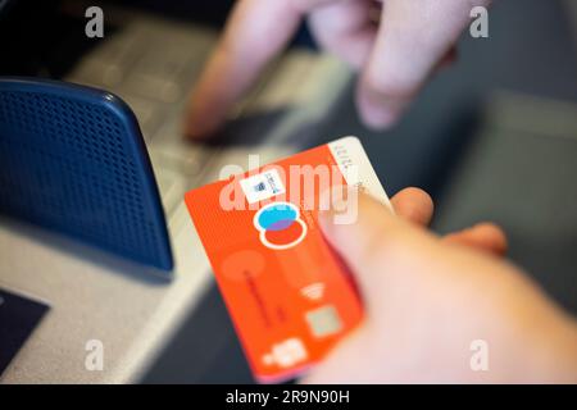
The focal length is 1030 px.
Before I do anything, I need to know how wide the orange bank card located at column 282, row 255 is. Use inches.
About 1.7 in across.
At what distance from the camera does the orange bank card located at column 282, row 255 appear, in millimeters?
It's 321 mm away.
